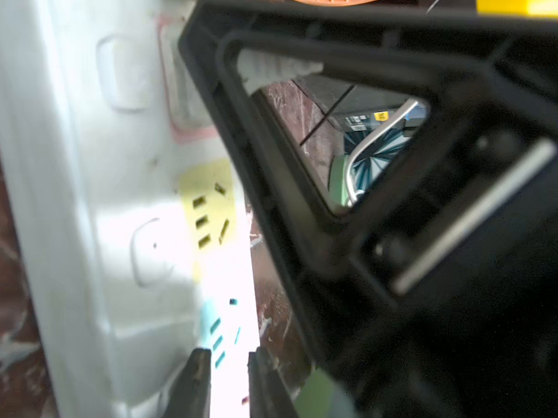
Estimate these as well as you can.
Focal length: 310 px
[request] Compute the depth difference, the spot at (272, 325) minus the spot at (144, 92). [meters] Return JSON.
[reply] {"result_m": 0.181}
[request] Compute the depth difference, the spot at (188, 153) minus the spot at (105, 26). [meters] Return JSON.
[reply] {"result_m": 0.030}
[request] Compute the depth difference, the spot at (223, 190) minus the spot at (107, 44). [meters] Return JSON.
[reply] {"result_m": 0.049}
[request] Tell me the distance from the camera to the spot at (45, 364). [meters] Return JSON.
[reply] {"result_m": 0.080}
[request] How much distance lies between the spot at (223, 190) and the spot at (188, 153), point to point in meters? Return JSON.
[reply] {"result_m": 0.023}
